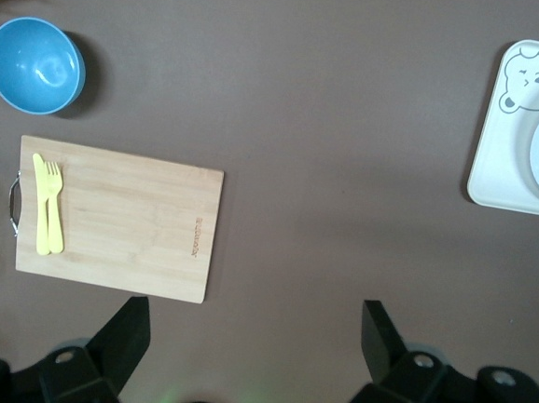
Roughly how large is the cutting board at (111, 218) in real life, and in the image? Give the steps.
Actual size: about 32.2 cm
Edge pixels: (22, 202), (213, 238)
Size in pixels = sqrt((213 - 22)^2 + (238 - 202)^2) = 194 px
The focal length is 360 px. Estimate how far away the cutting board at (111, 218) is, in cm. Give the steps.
Distance = focal length * actual size / size in pixels = 360 * 32.2 / 194 = 59.8 cm
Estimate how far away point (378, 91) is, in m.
0.57
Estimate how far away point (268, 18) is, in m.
0.55
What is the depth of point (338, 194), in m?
0.61
